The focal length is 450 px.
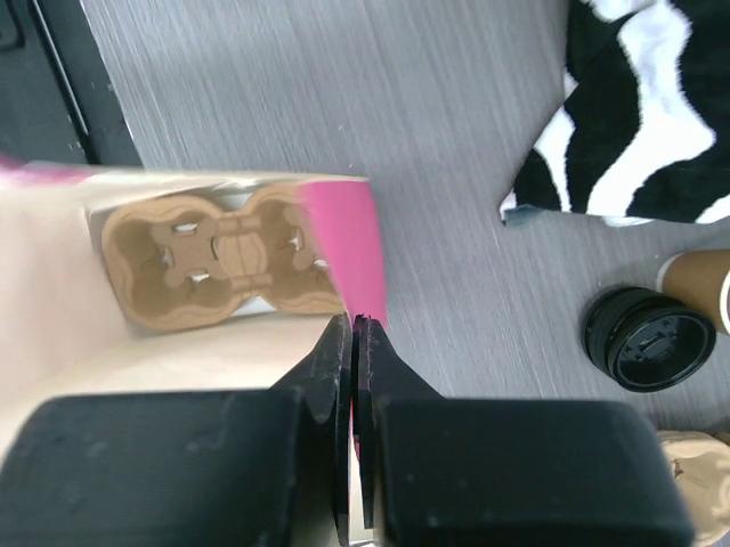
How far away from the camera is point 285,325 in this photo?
370 mm

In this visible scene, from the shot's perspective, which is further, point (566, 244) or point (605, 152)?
point (566, 244)

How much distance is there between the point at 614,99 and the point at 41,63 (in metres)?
0.468

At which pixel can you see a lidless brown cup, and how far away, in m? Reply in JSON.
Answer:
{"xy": [697, 279], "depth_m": 0.384}

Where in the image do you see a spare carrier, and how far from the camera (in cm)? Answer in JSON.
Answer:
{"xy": [696, 478], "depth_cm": 42.9}

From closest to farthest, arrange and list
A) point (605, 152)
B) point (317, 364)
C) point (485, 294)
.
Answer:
point (317, 364), point (605, 152), point (485, 294)

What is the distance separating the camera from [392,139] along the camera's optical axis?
40.0cm

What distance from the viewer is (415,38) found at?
15.41 inches

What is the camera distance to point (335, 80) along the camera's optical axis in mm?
390

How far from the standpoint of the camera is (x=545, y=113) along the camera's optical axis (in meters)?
0.409

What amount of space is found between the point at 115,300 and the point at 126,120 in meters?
0.154

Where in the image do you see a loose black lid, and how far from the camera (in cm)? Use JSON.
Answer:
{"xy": [648, 340], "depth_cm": 39.4}

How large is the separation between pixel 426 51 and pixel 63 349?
38.1 cm

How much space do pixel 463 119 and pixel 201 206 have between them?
0.789 feet

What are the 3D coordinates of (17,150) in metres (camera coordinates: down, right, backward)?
(-0.103, -0.293, -0.371)

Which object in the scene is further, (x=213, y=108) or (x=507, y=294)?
(x=507, y=294)

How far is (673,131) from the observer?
327mm

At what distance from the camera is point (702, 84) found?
0.306m

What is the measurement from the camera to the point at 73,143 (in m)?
0.376

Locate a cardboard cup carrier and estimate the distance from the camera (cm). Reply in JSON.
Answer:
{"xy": [217, 253], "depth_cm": 35.8}

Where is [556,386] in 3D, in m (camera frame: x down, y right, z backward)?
(0.113, 0.189, -0.443)
